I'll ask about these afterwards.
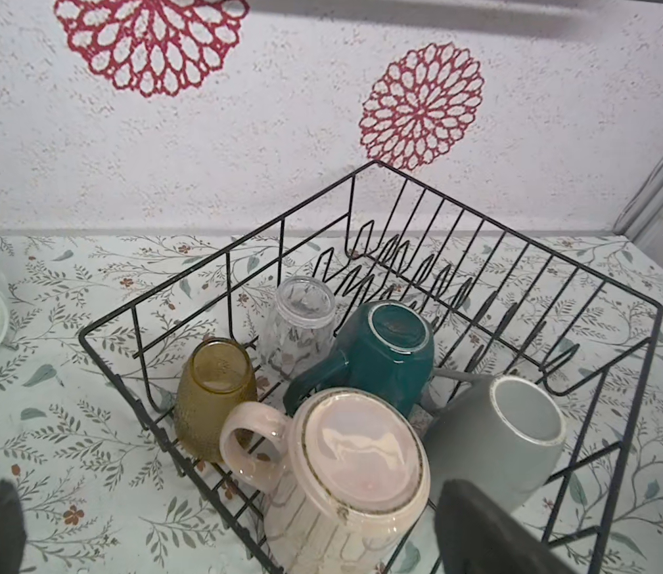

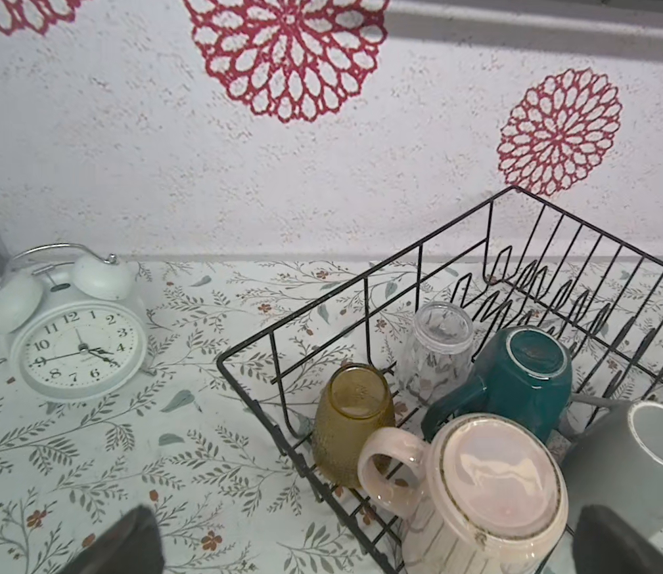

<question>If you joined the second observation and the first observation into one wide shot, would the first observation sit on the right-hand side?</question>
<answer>yes</answer>
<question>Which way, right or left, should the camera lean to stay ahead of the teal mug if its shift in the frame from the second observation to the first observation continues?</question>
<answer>left</answer>
